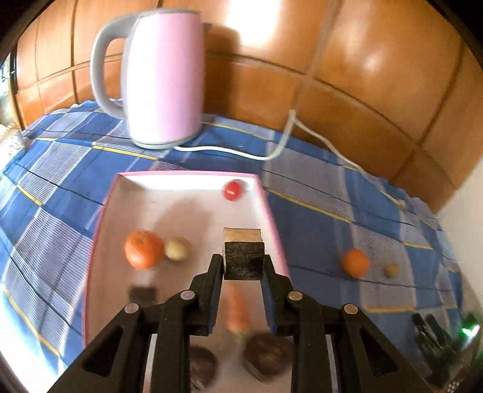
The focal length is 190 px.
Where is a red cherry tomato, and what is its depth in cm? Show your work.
Location: (233, 189)
Edges: (233, 180), (233, 200)
Apparent size = 200 − 180 = 20 px
True size ≈ 2.6 cm
Depth = focal length × true size / apparent size = 190 × 2.6 / 20 = 24.7 cm
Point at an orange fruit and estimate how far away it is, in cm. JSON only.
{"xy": [142, 248], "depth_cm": 14.7}
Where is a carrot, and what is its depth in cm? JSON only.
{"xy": [238, 311], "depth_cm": 14.6}
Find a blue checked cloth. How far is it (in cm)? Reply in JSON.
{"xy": [317, 193], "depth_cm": 30.6}
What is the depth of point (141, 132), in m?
0.257
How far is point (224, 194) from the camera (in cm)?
23.8
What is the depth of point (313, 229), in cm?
25.4
